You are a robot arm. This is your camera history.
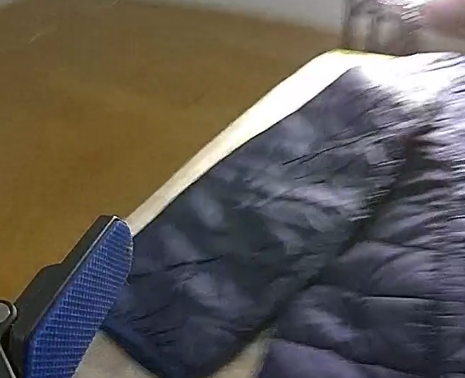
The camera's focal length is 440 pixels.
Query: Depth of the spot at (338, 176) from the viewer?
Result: Around 409 millimetres
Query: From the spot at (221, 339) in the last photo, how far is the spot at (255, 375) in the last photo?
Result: Around 43 millimetres
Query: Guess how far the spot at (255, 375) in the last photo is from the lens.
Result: Around 265 millimetres
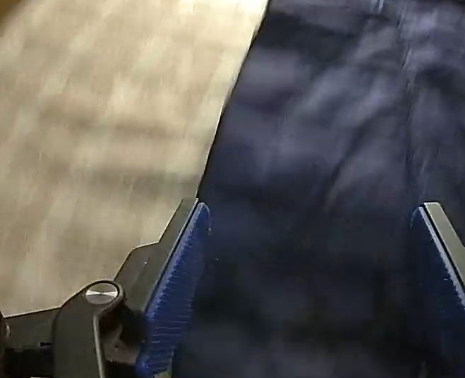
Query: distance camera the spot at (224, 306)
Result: Around 183 millimetres
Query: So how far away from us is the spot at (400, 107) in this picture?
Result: Around 237 millimetres
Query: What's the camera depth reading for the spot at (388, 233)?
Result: Around 196 millimetres
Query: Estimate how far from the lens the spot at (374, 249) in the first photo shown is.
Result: Around 333 millimetres
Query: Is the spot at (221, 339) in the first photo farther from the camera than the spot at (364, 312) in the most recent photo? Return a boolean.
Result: True
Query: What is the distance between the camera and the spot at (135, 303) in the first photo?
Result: Around 338 millimetres
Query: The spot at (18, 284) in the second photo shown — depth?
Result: Around 184 millimetres
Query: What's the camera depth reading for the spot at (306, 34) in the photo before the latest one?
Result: Around 1765 millimetres
